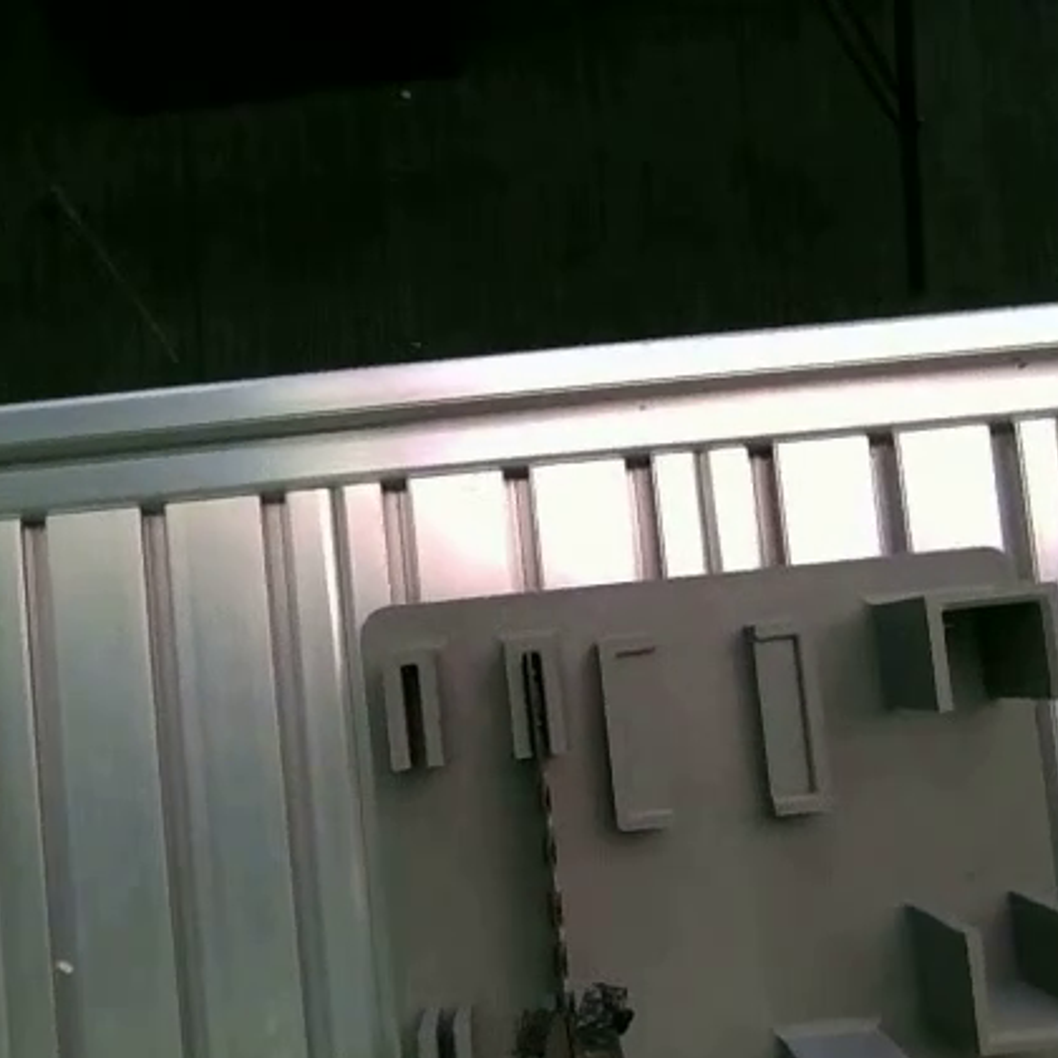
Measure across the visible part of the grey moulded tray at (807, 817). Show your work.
True size ≈ 21.0 cm
Edges: (387, 939), (1054, 873)
Apparent size = √((1054 − 387)² + (939 − 873)²) = 670 px
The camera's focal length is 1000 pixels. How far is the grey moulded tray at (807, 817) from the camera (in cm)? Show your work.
Depth = focal length × true size / apparent size = 1000 × 21.0 / 670 = 31.3 cm
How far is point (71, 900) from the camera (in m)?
0.316
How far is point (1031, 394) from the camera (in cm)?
32.4
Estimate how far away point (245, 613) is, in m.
0.322
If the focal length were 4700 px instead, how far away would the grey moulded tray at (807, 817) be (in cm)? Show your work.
Depth = focal length × true size / apparent size = 4700 × 21.0 / 670 = 147.3 cm
